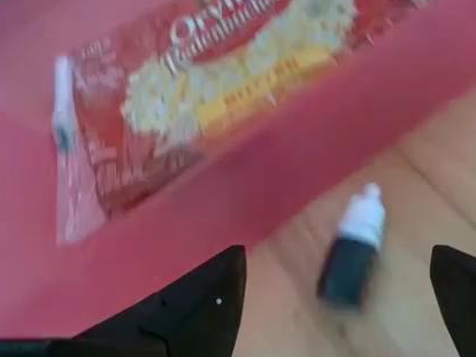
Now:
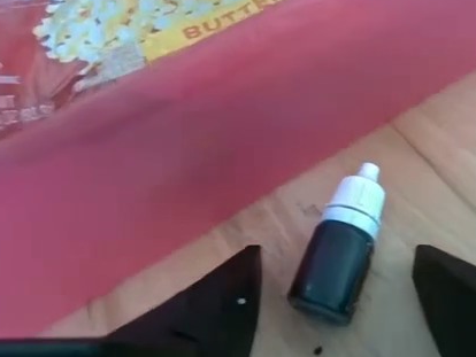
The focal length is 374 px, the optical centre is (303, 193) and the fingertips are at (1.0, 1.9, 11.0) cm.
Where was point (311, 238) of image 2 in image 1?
[329, 246]
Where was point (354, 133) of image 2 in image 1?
[360, 158]
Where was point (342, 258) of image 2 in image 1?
[352, 261]
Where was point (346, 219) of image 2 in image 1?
[355, 233]
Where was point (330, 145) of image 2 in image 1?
[343, 172]
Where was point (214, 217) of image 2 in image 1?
[261, 236]
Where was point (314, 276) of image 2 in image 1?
[332, 276]
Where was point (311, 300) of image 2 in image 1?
[330, 294]
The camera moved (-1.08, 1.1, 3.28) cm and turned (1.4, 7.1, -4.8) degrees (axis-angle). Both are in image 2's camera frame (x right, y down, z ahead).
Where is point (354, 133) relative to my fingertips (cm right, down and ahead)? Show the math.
Match in image 1: (360, 158)
Lens distortion: small
Without the rotation = (360, 158) rotated by (-1.4, -7.1, 4.8) degrees = (316, 170)
Disparity in x = 316 - 354 = -38 px
Pixels from centre = 316 - 303 = 13 px
Depth = (focal length * move right - pixels from centre * move ahead) / disparity = (374 * (-1.08) - 13 * 3.28) / (-38) = (-403.92 - 42.64) / (-38) = -446.56 / (-38) = 11.8 cm
Right of the camera = (x - centre x) * depth / focal length = (354 - 303) * 11.8 / 374 = 1.6 cm
Down from the camera = (y - centre y) * depth / focal length = (133 - 193) * 11.8 / 374 = -1.9 cm
Offset = (right, down, depth) - fingertips = (1.6, -1.9, 11.8) - (1.0, 1.9, 11.0) = (0.6, -3.8, 0.8) cm
Between the fingers? no
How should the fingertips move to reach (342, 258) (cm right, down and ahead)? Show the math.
Match in image 1: (352, 261)
Lens distortion: small
Without the rotation = (352, 261) rotated by (-1.4, -7.1, 4.8) degrees = (299, 272)
Disparity in x = 299 - 342 = -43 px
Pixels from centre = 299 - 303 = -4 px
Depth = (focal length * move right - pixels from centre * move ahead) / disparity = (374 * (-1.08) - (-4) * 3.28) / (-43) = (-403.92 - (-13.12)) / (-43) = -390.8 / (-43) = 9.1 cm
Right of the camera = (x - centre x) * depth / focal length = (342 - 303) * 9.1 / 374 = 0.9 cm
Down from the camera = (y - centre y) * depth / focal length = (258 - 193) * 9.1 / 374 = 1.6 cm
Offset = (right, down, depth) - fingertips = (0.9, 1.6, 9.1) - (1.0, 1.9, 11.0) = (-0.1, -0.3, -1.9) cm
Between the fingers? yes
